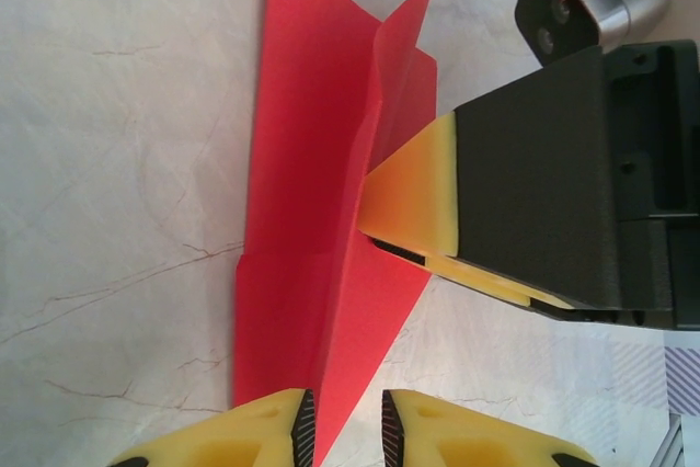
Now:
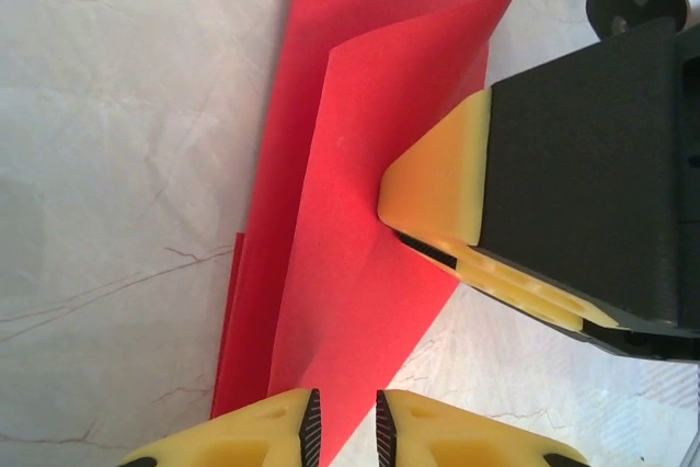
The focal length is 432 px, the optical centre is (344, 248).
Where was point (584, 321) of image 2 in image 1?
[529, 302]
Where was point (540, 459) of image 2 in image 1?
on the gripper
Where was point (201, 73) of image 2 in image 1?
[210, 107]
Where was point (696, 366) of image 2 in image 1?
[663, 366]
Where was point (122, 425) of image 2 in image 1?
[152, 387]
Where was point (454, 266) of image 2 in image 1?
[423, 263]
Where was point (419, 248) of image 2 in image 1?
[391, 247]
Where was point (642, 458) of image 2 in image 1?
[614, 450]
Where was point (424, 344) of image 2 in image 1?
[400, 332]
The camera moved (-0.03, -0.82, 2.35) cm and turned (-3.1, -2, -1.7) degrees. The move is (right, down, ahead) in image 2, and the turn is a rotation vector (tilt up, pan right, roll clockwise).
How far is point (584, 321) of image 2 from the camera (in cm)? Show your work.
In image 1: (529, 302)
Lens distortion: small
With the camera's turn undone = (529, 302) rotated by (3.1, 2, 1.7) degrees = (545, 285)
Disparity in x = 545 - 584 = -39 px
Pixels from centre = 545 - 344 = 201 px
Depth = (focal length * move right - pixels from centre * move ahead) / disparity = (432 * (-0.03) - 201 * 2.35) / (-39) = (-12.96 - 472.35) / (-39) = -485.31 / (-39) = 12.4 cm
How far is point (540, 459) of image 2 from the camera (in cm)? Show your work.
In image 1: it moves with the camera, so can't triangulate
Depth ≈ 6.1 cm
